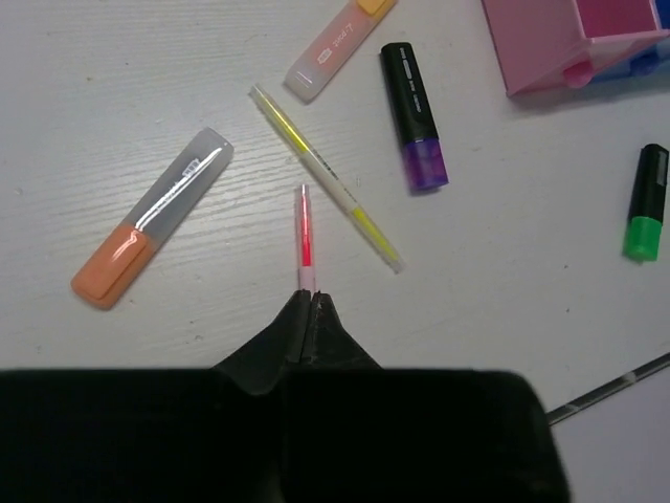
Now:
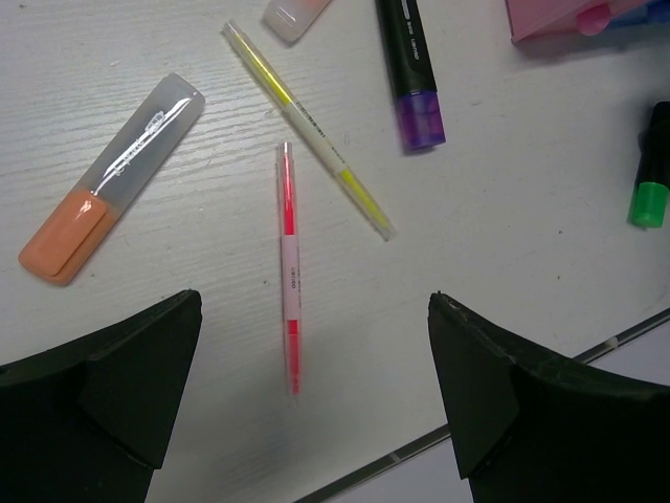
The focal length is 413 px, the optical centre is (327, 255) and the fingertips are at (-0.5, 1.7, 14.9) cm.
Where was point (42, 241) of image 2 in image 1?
[91, 268]
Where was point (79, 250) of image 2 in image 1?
[121, 278]
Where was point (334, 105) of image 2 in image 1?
[347, 152]
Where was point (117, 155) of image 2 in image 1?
[159, 197]
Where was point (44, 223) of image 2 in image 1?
[94, 253]
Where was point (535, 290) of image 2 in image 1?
[544, 323]
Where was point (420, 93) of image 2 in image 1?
[423, 141]
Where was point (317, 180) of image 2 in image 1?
[332, 218]
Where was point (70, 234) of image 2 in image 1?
[115, 263]
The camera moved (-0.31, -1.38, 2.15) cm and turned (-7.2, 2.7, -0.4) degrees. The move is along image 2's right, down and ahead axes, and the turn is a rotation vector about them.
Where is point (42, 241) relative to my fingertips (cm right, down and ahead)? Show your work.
In image 1: (91, 268)
Lens distortion: small
Without the rotation = (91, 268) rotated by (7.2, -2.7, 0.4) degrees = (63, 214)
Disparity in y = 214 − 241 = -27 px
Pixels from centre = 214 − 255 = -41 px
Depth = (focal length × move down − pixels from centre × move ahead) / disparity = (413 × (-1.38) − (-41) × 2.15) / (-27) = (-569.94 − (-88.15)) / (-27) = -481.79 / (-27) = 17.8 cm
Right of the camera = (x − centre x) × depth / focal length = (42 − 327) × 17.8 / 413 = -12.3 cm
Down from the camera = (y − centre y) × depth / focal length = (241 − 255) × 17.8 / 413 = -0.6 cm
From the fingertips = (right, down, depth) − fingertips = (-12.3, -0.6, 17.8) − (-0.5, 1.7, 14.9) = (-11.8, -2.3, 2.9) cm
Would closing now pinch that exact spot? no
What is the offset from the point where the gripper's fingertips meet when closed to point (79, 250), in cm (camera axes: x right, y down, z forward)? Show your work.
In image 1: (121, 278)
Lens distortion: small
Without the rotation = (121, 278) rotated by (7.2, -2.7, 0.4) degrees = (96, 224)
Disparity in y = 224 − 250 = -26 px
Pixels from centre = 224 − 255 = -31 px
Depth = (focal length × move down − pixels from centre × move ahead) / disparity = (413 × (-1.38) − (-31) × 2.15) / (-26) = (-569.94 − (-66.65)) / (-26) = -503.29 / (-26) = 19.4 cm
Right of the camera = (x − centre x) × depth / focal length = (79 − 327) × 19.4 / 413 = -11.6 cm
Down from the camera = (y − centre y) × depth / focal length = (250 − 255) × 19.4 / 413 = -0.2 cm
From the fingertips = (right, down, depth) − fingertips = (-11.6, -0.2, 19.4) − (-0.5, 1.7, 14.9) = (-11.1, -1.9, 4.5) cm
Would closing now pinch that exact spot? no
